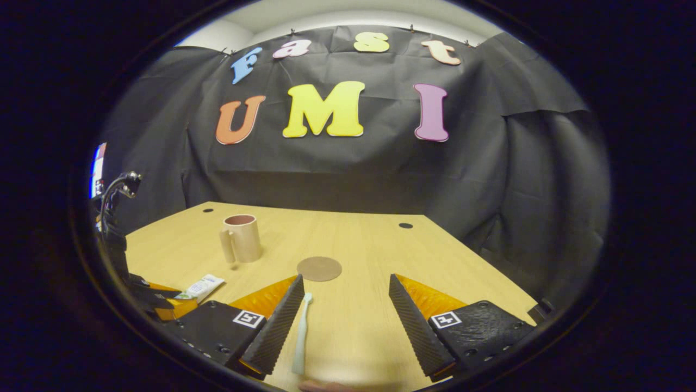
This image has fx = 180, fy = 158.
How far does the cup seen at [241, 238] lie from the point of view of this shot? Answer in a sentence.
Along the camera's viewing axis, the cup seen at [241, 238] is 309 mm out.
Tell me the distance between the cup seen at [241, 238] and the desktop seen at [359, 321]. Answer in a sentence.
The segment joining the cup seen at [241, 238] and the desktop seen at [359, 321] has a length of 291 mm.
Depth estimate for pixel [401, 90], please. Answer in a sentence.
The camera is separated from pixel [401, 90] by 621 mm.
